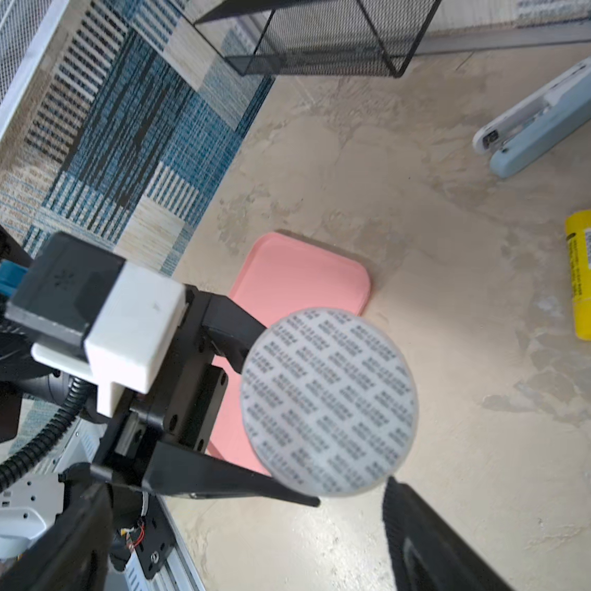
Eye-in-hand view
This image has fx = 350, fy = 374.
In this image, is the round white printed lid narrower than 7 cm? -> yes
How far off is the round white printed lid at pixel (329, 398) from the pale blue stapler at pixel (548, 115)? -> 38.2 cm
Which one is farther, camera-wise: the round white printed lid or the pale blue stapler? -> the pale blue stapler
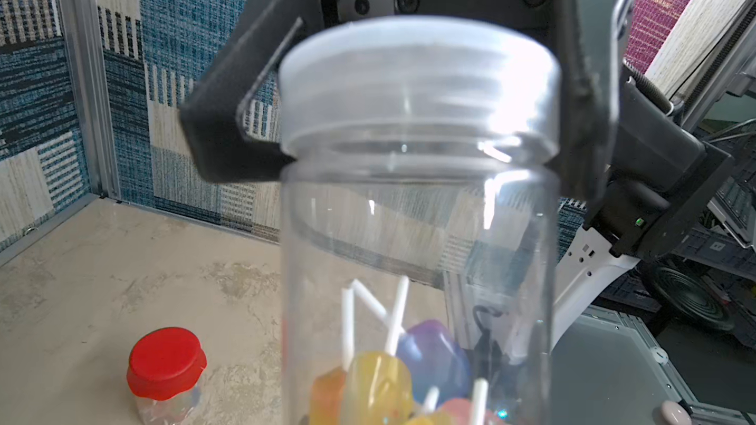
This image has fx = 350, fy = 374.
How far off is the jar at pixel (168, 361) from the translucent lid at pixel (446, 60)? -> 44.9 cm
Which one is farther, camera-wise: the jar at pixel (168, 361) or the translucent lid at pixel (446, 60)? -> the jar
